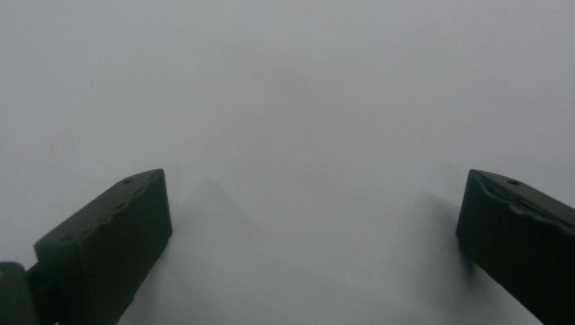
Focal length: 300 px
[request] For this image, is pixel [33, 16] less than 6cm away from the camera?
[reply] No
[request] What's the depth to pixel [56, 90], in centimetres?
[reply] About 12.0cm
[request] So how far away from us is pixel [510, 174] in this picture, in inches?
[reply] About 4.1in
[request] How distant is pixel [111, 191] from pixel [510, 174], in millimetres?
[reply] About 126mm
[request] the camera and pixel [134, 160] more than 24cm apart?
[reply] No
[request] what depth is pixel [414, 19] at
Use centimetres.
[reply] About 14.2cm
